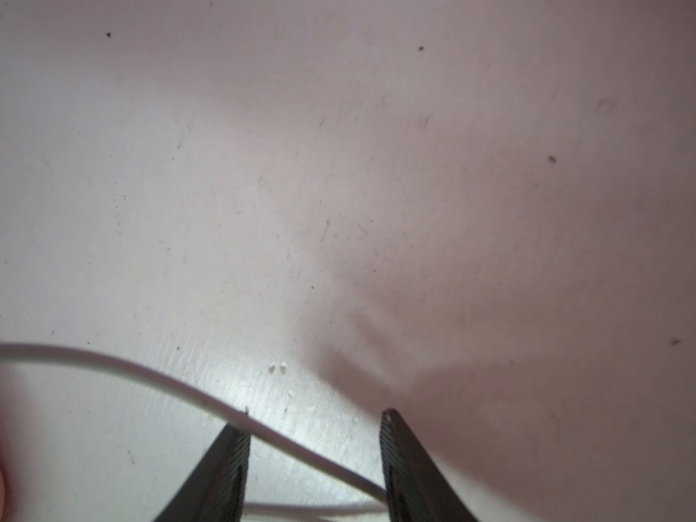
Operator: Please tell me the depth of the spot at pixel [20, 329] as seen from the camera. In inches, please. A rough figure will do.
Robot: I'd estimate 7in.
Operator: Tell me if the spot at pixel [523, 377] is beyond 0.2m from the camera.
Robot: nope
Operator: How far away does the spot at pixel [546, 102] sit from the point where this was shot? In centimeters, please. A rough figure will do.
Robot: Roughly 10cm.
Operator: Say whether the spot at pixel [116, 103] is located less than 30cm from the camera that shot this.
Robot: yep
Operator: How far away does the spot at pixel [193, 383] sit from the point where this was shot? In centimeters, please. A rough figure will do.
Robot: About 13cm from the camera.
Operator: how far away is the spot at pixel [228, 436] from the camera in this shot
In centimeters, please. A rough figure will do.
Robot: I'd say 8cm.
